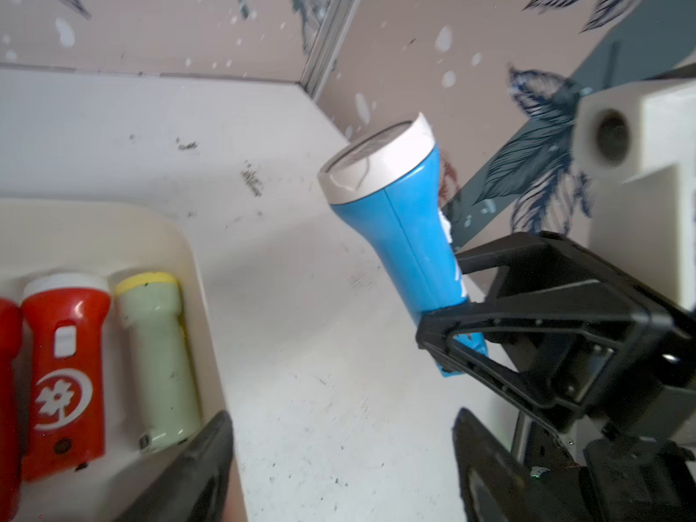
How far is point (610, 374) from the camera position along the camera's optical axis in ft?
0.415

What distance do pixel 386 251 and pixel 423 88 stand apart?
56.6cm

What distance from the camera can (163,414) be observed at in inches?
8.01

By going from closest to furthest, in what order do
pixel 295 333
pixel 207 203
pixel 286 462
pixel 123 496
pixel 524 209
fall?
pixel 123 496 < pixel 286 462 < pixel 295 333 < pixel 207 203 < pixel 524 209

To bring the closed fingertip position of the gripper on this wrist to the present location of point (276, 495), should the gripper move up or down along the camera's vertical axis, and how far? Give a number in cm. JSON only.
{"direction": "down", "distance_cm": 12.9}

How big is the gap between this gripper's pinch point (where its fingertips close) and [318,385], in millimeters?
225

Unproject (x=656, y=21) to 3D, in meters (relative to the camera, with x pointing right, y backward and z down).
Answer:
(0.394, -0.377, -0.288)

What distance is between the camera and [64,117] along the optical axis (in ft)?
1.050

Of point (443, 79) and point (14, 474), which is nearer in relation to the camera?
point (14, 474)

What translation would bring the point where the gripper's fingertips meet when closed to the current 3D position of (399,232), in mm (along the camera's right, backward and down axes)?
(22, -17, -59)

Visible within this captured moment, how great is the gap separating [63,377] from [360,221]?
0.218 m

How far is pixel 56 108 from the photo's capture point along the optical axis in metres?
0.321

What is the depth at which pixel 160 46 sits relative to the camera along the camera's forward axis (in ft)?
1.463

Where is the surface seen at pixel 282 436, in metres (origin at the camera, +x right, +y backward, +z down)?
(-0.059, -0.264, 0.147)

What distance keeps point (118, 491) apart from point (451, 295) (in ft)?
0.817

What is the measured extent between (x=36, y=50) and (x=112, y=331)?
0.374 m

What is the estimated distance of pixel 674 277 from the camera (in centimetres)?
12.4

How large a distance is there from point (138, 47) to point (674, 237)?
0.614 meters

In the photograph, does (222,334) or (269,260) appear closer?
(222,334)

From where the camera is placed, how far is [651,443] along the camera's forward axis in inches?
4.94

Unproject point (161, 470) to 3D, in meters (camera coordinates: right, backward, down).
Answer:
(-0.137, -0.213, 0.143)

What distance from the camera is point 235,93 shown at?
515mm

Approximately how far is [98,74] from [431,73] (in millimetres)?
534

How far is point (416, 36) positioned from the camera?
546mm

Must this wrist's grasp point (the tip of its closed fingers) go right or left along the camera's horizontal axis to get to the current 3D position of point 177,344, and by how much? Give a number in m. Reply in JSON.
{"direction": "left", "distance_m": 0.135}

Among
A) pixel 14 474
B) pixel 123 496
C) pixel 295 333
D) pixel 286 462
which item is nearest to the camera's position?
pixel 14 474
